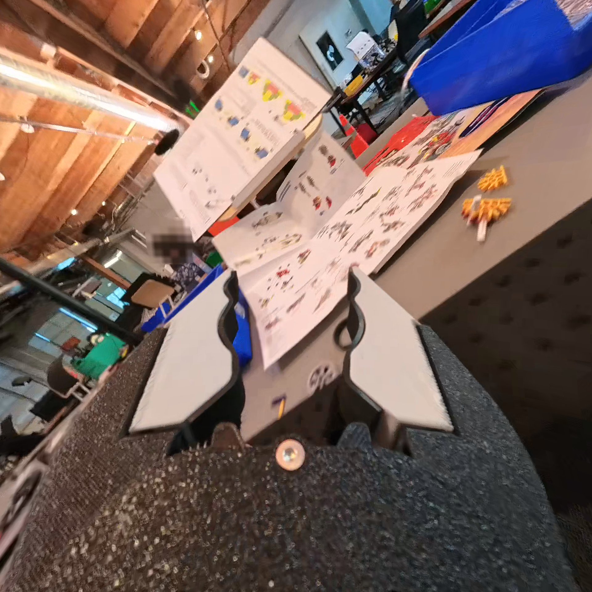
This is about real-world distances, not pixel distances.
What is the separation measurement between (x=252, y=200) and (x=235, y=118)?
0.21 meters

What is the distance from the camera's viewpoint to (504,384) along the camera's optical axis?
0.14 metres

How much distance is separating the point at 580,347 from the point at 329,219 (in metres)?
0.48

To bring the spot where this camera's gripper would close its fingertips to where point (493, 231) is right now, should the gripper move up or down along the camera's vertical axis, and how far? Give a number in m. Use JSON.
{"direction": "up", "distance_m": 0.046}

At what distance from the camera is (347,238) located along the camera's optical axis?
42.3 centimetres

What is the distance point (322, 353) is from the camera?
293mm

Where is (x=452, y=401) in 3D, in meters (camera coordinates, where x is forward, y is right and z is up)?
(0.066, 0.041, -0.028)

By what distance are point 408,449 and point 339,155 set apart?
1.908 feet

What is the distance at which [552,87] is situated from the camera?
313 millimetres

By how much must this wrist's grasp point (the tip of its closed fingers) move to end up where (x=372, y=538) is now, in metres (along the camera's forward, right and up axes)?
(-0.111, 0.012, -0.055)

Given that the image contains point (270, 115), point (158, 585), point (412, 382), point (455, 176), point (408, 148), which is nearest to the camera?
point (158, 585)

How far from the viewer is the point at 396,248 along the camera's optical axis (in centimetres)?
30.4

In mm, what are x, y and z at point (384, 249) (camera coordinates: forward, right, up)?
(314, 112, 59)

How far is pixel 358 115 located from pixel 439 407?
20.080ft

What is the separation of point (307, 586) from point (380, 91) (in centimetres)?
573.1

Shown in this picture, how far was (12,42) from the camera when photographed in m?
2.23

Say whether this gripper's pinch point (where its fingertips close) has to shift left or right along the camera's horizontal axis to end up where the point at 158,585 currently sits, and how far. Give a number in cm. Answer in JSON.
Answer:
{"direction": "left", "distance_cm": 2.0}

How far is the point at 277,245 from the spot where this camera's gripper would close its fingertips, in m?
0.45

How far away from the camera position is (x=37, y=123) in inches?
108.23

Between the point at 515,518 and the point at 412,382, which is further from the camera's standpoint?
the point at 412,382

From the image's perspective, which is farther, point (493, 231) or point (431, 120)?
point (431, 120)

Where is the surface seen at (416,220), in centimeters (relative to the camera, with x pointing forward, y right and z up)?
(30.2, 14.7, 9.2)

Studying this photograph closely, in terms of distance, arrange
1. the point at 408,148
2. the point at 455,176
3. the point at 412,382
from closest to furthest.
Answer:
1. the point at 412,382
2. the point at 455,176
3. the point at 408,148

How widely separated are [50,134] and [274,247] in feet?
17.17

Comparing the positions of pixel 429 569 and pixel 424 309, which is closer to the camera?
pixel 429 569

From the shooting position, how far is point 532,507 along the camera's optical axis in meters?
0.05

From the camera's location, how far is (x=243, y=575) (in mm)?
37
